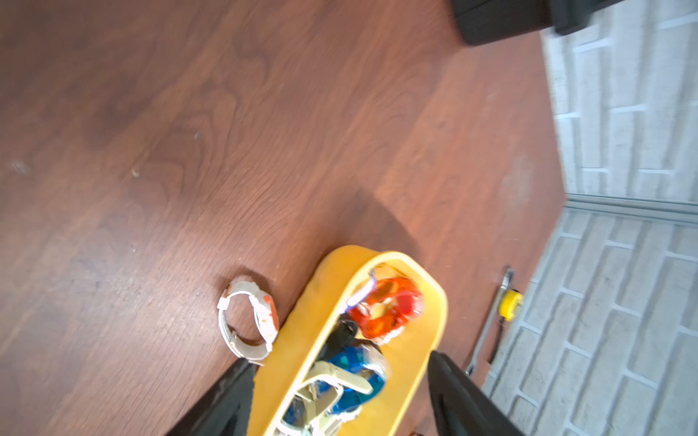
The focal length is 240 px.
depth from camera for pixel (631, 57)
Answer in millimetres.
376 millimetres

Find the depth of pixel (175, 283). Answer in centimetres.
18 centimetres

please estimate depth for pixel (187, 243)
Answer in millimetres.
174 millimetres

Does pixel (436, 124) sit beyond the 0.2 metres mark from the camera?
yes

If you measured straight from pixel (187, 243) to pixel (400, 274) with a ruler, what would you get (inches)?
8 inches

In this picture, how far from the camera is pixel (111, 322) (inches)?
6 inches

